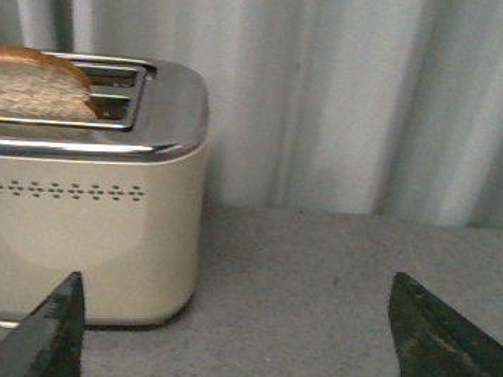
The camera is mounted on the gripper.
**Question:** How big is the sideways gap from the hand to the toaster, and which way?
**Answer:** left by 111 mm

**Question:** How far the fingers are from the bread?
**Answer:** approximately 309 mm

**Question:** If the gripper moves 500 mm in the direction it points, is it still short of the toaster, or not? Yes or no?
**Answer:** no

